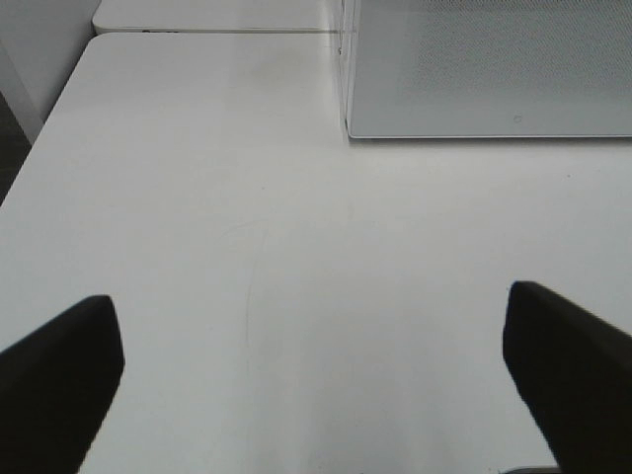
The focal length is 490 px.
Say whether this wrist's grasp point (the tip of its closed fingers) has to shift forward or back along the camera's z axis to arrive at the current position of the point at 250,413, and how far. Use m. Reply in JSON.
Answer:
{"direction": "forward", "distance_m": 0.232}

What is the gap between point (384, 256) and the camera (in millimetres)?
447

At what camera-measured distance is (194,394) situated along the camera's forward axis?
0.36 m

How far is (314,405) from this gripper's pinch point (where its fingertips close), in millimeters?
259

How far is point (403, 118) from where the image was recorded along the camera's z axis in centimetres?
52.4

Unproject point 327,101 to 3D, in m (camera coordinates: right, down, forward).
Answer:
(0.016, -0.142, 0.605)

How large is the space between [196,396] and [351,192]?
0.24 meters

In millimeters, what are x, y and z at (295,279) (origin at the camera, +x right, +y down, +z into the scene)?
(-16, 57, 430)

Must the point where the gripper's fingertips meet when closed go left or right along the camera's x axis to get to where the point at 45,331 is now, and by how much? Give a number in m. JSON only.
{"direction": "left", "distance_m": 0.053}

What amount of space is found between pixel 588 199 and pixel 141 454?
0.46m

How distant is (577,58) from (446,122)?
0.13 meters

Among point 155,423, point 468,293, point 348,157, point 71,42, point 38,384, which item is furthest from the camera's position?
point 71,42

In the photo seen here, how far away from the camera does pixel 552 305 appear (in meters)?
0.10

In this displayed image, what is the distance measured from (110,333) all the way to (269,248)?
0.34m

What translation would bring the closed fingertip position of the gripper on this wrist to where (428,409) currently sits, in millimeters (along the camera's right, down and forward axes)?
(82, 109, 235)

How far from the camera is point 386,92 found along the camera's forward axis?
50.0cm

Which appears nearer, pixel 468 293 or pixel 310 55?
pixel 468 293

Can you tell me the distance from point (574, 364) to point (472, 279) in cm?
34.7

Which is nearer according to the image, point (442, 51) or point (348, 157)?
point (442, 51)

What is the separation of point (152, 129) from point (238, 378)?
32.5 cm

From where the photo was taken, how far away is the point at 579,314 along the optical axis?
0.10 m

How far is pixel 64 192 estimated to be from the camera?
19.75 inches

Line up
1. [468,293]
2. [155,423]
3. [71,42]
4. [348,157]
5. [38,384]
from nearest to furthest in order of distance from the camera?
[38,384] < [155,423] < [468,293] < [348,157] < [71,42]

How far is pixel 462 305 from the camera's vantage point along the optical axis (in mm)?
412

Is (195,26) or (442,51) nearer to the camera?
(442,51)

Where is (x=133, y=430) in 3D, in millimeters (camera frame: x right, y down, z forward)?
(-127, 151, 346)

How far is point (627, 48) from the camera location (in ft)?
1.53
